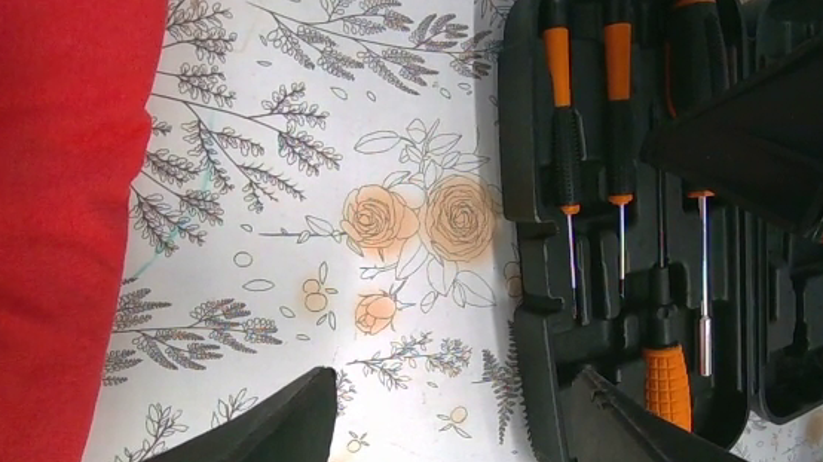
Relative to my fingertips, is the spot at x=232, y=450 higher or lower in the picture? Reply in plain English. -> In the picture, the spot at x=232, y=450 appears lower than the fingertips.
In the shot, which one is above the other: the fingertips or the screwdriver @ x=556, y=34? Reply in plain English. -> In the shot, the screwdriver @ x=556, y=34 is above the fingertips.
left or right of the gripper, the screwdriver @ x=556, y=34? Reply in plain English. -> Relative to the gripper, the screwdriver @ x=556, y=34 is on the right.
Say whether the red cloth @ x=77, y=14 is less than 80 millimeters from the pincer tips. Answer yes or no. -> No
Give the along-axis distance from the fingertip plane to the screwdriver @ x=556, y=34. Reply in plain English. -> To be level with the screwdriver @ x=556, y=34, the gripper must still advance 162 millimeters.
